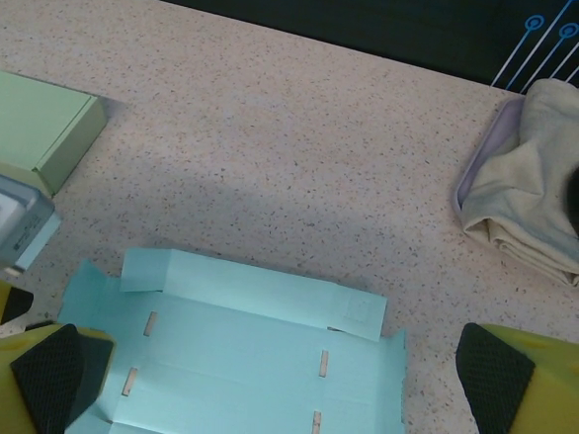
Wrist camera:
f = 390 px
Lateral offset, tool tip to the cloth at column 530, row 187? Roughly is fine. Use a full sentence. The side offset from the fingertips to the cloth at column 530, row 187 works out to 25 cm to the right.
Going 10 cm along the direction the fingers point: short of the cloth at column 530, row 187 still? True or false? True
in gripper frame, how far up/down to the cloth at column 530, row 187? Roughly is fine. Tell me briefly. Move 8 cm down.
